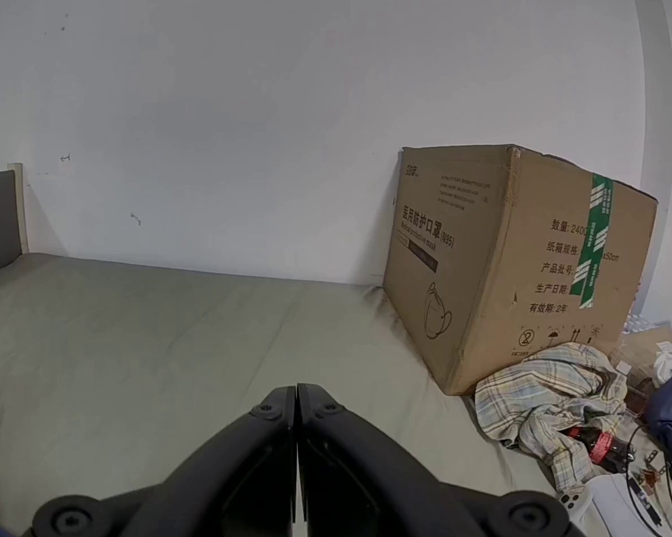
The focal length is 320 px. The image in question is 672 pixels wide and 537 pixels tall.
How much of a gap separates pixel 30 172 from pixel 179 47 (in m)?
0.806

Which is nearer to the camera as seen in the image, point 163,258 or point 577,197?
point 577,197

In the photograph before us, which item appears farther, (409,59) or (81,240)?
(81,240)

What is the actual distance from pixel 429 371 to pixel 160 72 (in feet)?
3.963

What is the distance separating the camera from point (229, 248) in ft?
3.546

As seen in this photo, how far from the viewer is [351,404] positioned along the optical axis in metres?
0.561

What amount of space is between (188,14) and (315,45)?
463mm

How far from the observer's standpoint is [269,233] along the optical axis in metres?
1.083

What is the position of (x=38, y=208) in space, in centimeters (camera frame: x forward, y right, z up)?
(91.6, -120.6, 22.6)

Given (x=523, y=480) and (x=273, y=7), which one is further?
(x=273, y=7)

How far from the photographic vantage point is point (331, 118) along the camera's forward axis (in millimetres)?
977

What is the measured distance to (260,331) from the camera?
0.760 metres

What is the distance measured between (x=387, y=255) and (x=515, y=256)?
2.143 ft

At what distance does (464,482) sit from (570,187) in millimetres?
534

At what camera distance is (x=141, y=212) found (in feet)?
3.270

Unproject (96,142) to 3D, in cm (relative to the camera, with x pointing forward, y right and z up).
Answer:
(88.5, -86.0, 45.2)

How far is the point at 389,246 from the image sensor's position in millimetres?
1133

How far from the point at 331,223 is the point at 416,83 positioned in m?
0.573

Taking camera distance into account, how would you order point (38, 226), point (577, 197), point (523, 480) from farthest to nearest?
point (38, 226)
point (577, 197)
point (523, 480)

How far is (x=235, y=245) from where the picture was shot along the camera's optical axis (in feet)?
3.545

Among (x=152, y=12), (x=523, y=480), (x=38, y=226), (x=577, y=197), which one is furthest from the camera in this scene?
(x=38, y=226)

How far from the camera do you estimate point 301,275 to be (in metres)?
1.148

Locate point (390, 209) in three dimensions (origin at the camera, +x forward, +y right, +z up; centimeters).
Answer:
(110.6, 19.3, 20.4)
